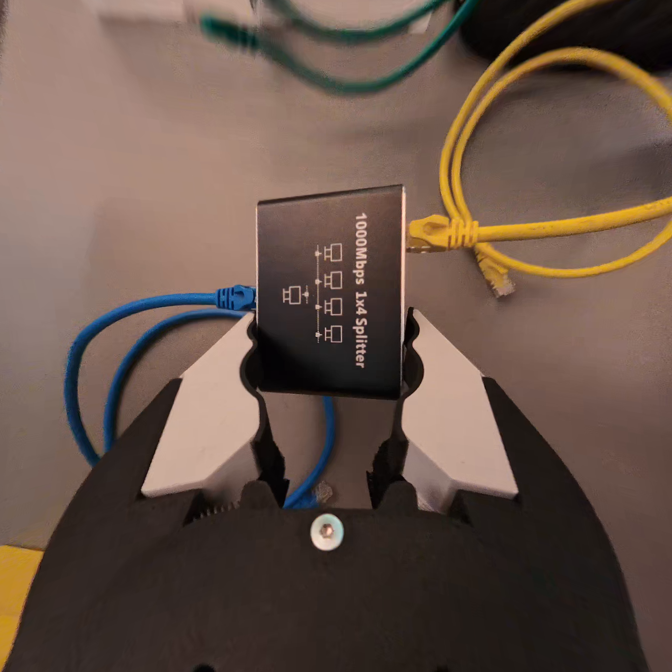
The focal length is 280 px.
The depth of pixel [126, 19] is 23 cm.
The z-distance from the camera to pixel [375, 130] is 21 cm.
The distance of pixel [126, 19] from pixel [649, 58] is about 39 cm.
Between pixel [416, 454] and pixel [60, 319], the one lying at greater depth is pixel [60, 319].
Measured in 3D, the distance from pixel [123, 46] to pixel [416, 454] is 36 cm.
